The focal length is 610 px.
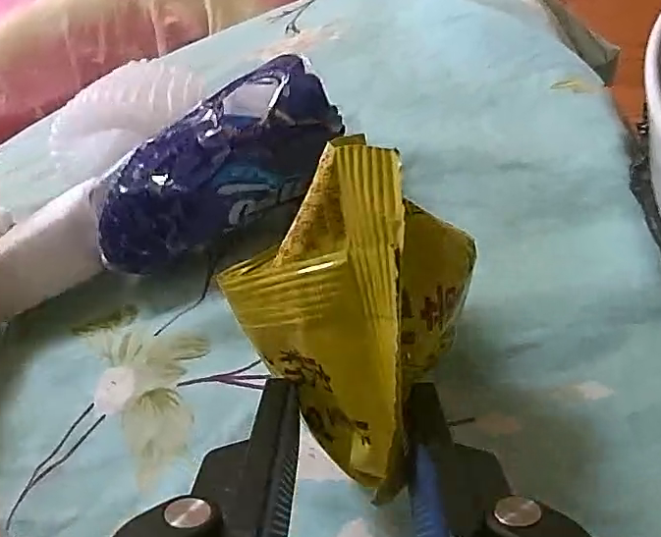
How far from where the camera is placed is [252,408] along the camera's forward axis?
0.505 ft

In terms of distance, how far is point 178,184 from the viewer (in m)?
0.176

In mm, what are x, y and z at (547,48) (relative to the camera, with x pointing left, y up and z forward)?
(-76, 77, 193)

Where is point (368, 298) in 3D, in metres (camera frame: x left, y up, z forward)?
(-0.006, -0.005, 0.100)

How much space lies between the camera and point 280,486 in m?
0.087

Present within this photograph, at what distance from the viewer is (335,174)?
106 mm

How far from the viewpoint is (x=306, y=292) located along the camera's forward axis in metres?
0.103

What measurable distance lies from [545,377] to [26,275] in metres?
0.178

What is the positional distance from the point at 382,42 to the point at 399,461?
18.6 centimetres

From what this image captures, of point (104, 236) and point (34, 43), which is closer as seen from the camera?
point (104, 236)

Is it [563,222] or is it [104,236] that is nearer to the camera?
[563,222]

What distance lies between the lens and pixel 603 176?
151mm

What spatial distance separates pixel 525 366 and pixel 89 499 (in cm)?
12.4

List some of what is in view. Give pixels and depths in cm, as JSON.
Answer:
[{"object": "yellow wrapper", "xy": [361, 295], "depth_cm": 10.1}]

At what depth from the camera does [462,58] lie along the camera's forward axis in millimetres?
210

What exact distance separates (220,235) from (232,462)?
109 millimetres

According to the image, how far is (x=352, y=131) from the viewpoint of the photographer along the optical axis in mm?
210

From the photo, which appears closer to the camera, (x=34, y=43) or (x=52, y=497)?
(x=52, y=497)
